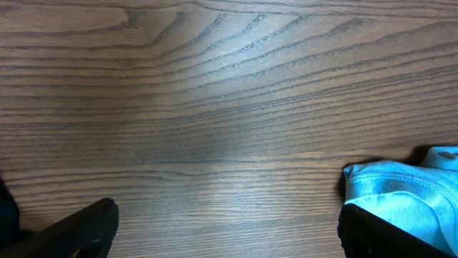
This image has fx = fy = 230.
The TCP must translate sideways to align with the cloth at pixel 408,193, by 6.7 inches right.
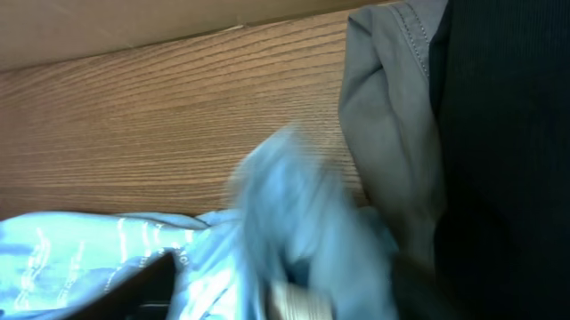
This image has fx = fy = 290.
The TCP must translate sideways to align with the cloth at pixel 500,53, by 2.9 inches right.
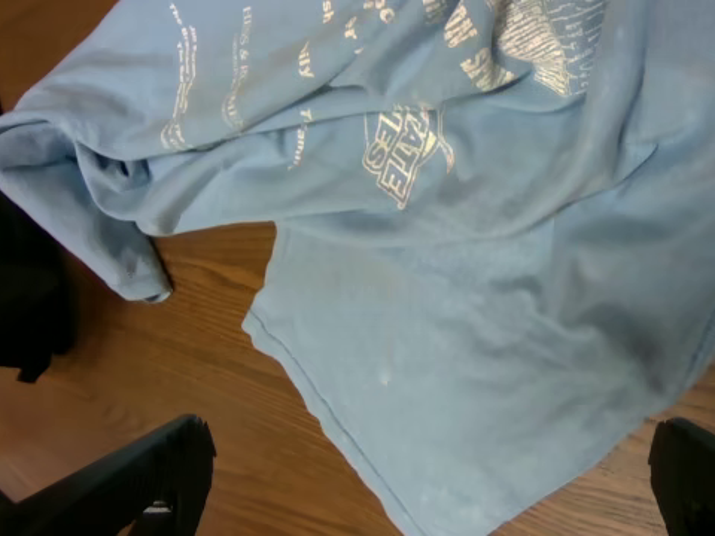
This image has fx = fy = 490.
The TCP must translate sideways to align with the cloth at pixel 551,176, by 1.9 inches right.
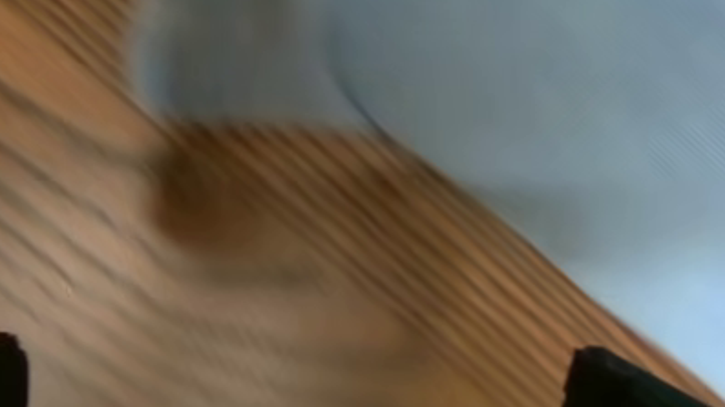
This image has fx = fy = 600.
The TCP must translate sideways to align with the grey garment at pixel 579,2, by 2.2 inches right.
